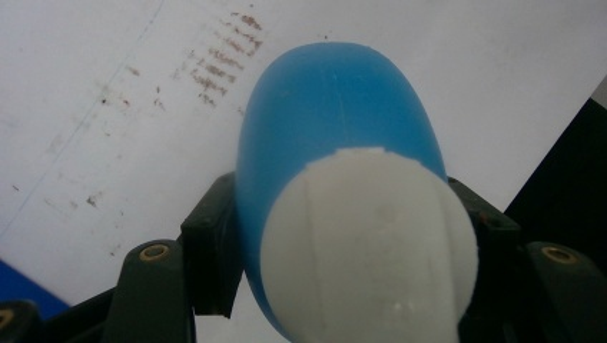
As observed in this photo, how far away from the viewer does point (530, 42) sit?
232mm

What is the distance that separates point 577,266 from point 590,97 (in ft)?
0.837

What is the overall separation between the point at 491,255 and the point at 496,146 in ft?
0.638

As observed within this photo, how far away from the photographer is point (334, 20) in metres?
0.231

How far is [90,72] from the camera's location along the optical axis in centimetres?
23.1

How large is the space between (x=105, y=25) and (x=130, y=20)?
20mm

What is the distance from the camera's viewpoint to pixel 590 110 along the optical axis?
24.2 centimetres

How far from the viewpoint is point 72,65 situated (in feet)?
0.758

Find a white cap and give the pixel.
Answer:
[370, 247]

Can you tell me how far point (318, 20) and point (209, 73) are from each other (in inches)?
3.55

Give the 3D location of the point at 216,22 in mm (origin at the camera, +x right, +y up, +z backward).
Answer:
(-65, 112, -230)

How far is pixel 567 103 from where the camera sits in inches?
9.20

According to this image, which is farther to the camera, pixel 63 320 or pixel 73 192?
pixel 73 192

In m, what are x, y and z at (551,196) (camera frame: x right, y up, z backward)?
(0.199, -0.020, -0.247)

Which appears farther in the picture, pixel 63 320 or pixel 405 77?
pixel 405 77

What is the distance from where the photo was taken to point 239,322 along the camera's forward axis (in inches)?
9.39

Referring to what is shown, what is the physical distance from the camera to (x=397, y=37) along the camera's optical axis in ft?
0.759

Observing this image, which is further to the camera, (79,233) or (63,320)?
(79,233)
